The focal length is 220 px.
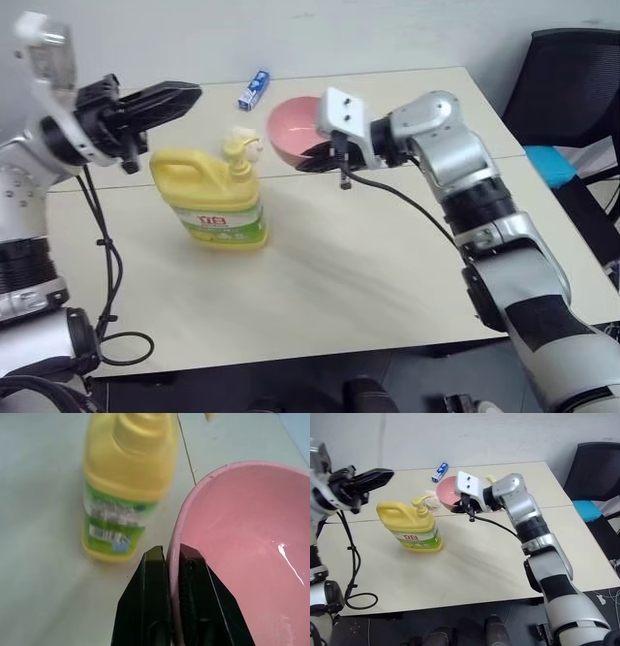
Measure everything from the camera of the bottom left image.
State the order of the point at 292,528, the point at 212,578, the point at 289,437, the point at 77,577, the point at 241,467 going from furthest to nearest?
1. the point at 289,437
2. the point at 77,577
3. the point at 292,528
4. the point at 241,467
5. the point at 212,578

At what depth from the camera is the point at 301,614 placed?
5.43 inches

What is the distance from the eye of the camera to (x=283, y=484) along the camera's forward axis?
5.03 inches

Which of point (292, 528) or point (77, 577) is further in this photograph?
point (77, 577)

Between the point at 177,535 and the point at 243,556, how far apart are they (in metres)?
0.08

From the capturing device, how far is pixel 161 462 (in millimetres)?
132

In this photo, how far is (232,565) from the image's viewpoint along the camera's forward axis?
0.457 ft

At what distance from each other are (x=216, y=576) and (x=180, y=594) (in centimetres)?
1.3

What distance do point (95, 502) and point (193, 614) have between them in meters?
0.12

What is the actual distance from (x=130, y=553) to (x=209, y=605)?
162mm

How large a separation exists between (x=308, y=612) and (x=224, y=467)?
0.12 metres

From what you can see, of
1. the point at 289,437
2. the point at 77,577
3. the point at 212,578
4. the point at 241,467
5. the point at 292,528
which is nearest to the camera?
the point at 212,578

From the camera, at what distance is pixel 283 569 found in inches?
5.88

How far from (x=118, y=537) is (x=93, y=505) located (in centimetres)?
4.3

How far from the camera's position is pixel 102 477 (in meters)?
0.13

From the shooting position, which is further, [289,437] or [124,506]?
[289,437]

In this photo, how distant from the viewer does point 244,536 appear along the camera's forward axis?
14.7 cm

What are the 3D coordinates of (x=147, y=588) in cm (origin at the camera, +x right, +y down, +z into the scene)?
(-0.2, 1.8, 6.4)

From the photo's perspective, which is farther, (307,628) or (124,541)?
(124,541)

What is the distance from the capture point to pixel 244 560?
14.3 cm

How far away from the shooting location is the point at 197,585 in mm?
66

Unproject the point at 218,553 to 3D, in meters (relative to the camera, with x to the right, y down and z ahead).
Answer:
(0.041, 0.015, 0.137)

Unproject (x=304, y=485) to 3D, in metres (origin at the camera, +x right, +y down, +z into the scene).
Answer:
(0.092, -0.027, 0.128)
